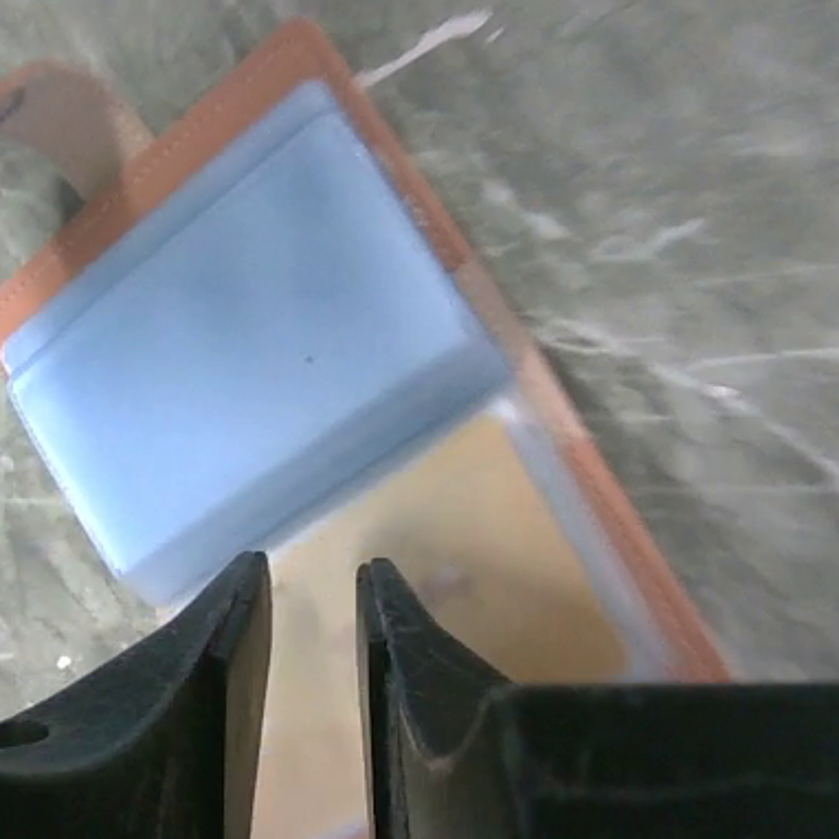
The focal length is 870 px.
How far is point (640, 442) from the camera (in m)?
0.168
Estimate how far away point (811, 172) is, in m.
0.152
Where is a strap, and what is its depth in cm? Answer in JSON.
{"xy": [53, 108], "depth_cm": 19.2}
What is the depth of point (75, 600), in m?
0.214
